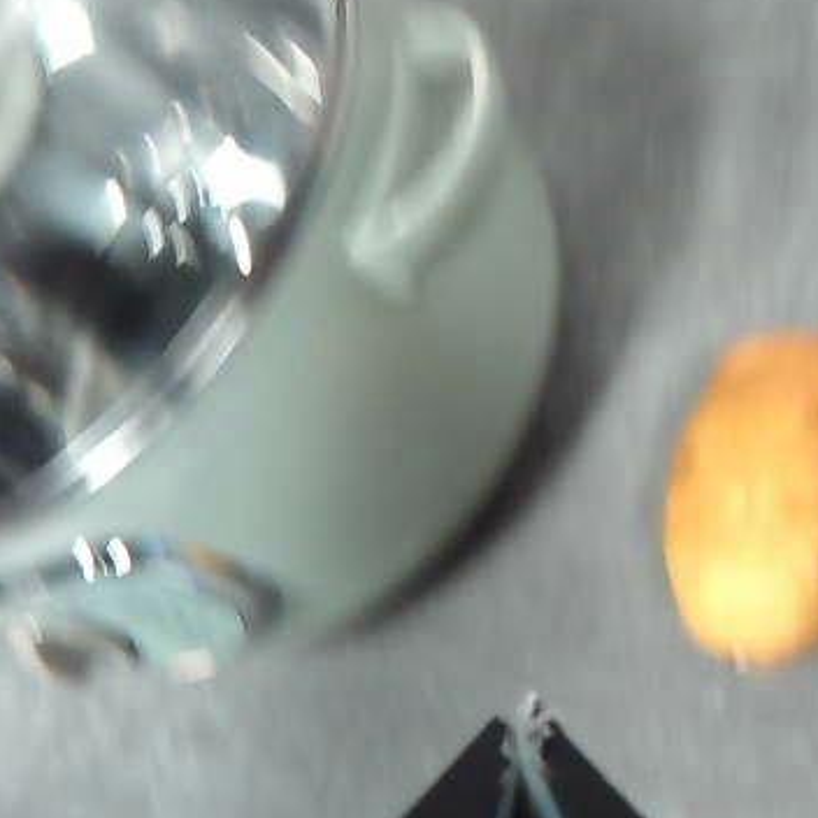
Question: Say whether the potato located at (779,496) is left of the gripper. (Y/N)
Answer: N

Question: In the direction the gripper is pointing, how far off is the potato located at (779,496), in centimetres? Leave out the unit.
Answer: 13.2

